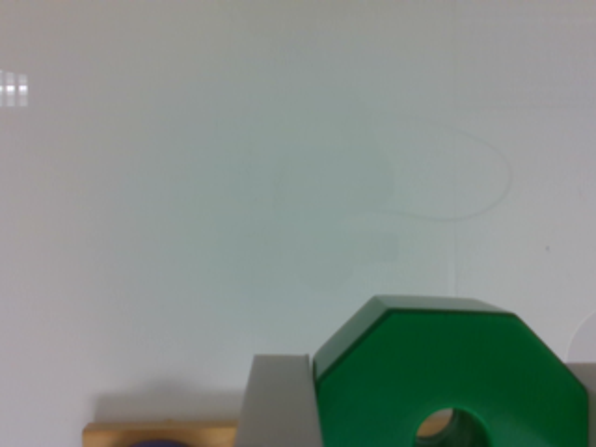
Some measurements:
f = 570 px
Looking through the camera, pixel (179, 429) is about 0.352 m away.
The depth of pixel (328, 73) is 0.361 m.
Of the two, pixel (399, 356) and pixel (198, 295), the farther is pixel (198, 295).
The depth of pixel (108, 40) is 0.358 m.
In camera coordinates, pixel (552, 30) has a depth of 0.362 m.
The scene depth at pixel (176, 354) is 0.365 m.
